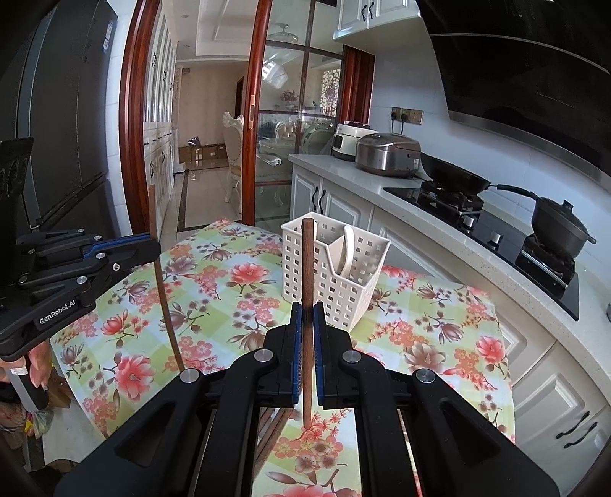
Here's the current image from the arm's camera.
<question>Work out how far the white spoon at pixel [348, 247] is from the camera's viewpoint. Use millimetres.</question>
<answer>368 mm</answer>
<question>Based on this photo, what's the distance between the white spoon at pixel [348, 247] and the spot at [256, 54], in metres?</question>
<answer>1.391 m</answer>
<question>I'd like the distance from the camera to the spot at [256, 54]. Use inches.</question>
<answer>39.8 in</answer>
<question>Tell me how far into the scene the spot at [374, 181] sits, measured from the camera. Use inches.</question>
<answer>36.9 in</answer>
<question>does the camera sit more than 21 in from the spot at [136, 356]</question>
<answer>nope</answer>
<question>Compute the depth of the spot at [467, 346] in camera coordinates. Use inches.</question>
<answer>13.4 in</answer>
